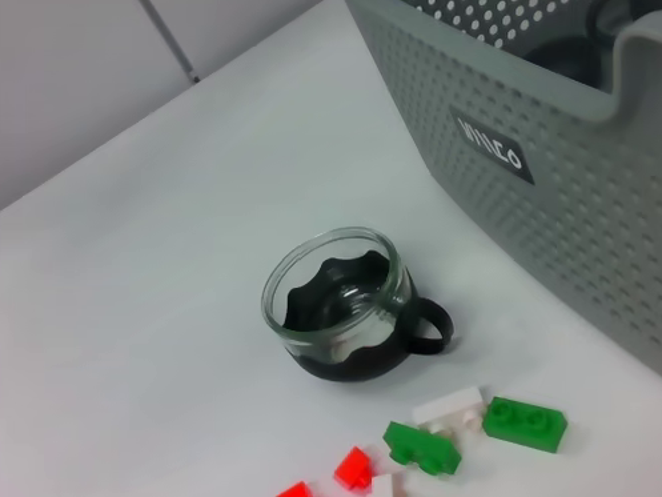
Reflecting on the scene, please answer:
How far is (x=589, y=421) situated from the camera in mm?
345

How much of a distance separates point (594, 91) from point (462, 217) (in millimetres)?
233

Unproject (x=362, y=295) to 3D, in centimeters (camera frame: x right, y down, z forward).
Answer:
(1.7, 2.6, 44.1)

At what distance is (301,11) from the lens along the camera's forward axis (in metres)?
0.79

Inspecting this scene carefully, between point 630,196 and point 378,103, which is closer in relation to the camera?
point 630,196

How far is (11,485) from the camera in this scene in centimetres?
47.5

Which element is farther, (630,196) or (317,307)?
(317,307)

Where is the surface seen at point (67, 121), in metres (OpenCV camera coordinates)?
(-0.251, -0.120, 0.764)

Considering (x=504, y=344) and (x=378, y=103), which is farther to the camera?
(x=378, y=103)

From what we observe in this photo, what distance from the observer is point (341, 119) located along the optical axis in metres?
0.60

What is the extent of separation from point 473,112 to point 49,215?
0.48 m

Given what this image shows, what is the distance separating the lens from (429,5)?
473 millimetres

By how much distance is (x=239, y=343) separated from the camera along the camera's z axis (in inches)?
18.70

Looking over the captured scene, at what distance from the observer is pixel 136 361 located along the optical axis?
1.658 feet

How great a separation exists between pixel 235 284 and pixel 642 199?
310 millimetres

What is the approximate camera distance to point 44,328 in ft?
1.90

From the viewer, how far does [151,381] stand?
1.592 ft

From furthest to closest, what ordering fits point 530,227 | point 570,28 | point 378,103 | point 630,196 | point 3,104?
point 3,104
point 378,103
point 570,28
point 530,227
point 630,196

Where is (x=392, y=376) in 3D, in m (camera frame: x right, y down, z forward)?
(0.031, 0.064, 0.407)

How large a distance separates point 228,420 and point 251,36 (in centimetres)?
45.8

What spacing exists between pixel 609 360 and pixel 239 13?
0.53m

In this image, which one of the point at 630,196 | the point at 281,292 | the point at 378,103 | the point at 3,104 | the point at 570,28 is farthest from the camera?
the point at 3,104

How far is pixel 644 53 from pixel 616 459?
0.19 m
